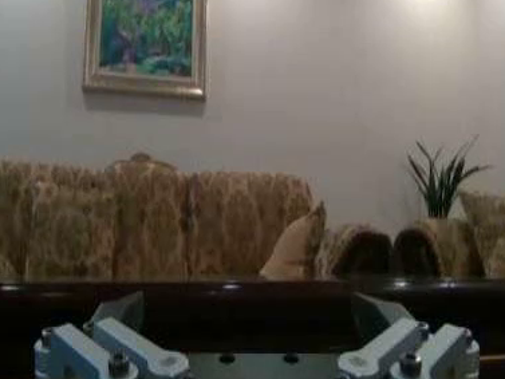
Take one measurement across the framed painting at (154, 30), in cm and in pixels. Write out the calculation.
Real size: about 76.4 cm
Opposite edges: (87, 26), (205, 33)
Size in pixels = sqrt((205 - 87)^2 + (33 - 26)^2) = 118 px
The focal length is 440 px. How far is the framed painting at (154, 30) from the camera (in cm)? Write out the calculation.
Distance from the camera = focal length * real size / size in pixels = 440 * 76.4 / 118 = 284.9 cm
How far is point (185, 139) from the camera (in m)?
2.834
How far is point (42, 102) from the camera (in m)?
2.671
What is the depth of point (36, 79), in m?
2.683
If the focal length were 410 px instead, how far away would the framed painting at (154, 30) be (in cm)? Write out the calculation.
Distance from the camera = focal length * real size / size in pixels = 410 * 76.4 / 118 = 265.5 cm
